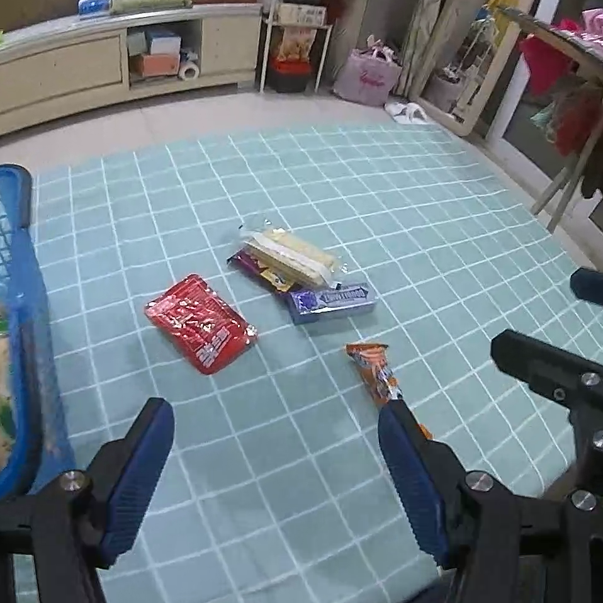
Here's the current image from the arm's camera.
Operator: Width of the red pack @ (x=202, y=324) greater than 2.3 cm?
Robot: yes
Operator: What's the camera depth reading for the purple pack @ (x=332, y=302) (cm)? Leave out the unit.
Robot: 32.3
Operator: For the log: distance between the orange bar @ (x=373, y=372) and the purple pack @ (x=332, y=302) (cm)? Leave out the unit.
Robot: 7.1
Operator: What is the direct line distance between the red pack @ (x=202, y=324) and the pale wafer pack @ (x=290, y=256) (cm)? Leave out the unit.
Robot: 9.8
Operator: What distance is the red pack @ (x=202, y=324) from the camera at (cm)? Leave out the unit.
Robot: 30.4
